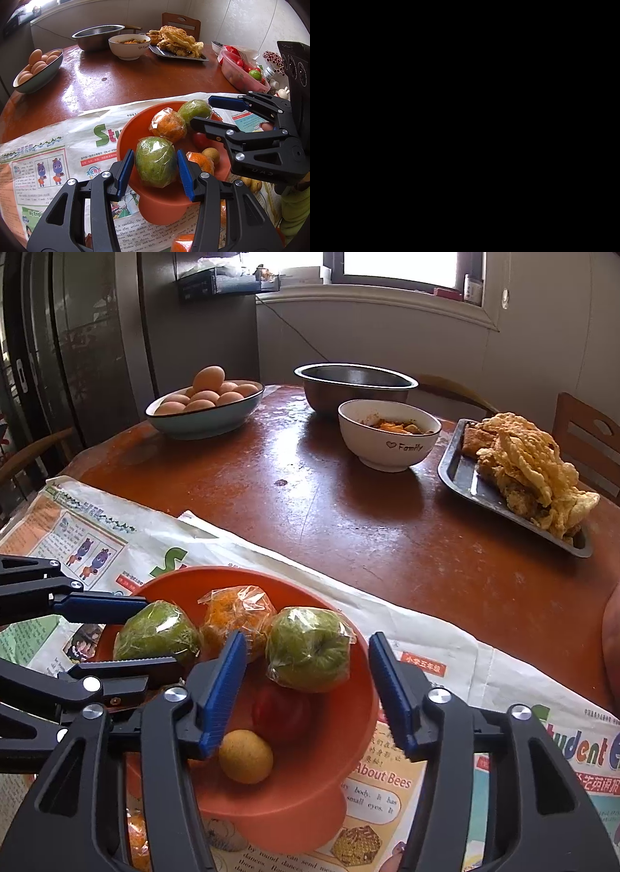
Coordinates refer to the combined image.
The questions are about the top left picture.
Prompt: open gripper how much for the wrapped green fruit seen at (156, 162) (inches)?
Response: Approximately 1.6 inches.

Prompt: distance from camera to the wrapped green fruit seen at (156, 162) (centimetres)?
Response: Estimated at 10.4 centimetres.

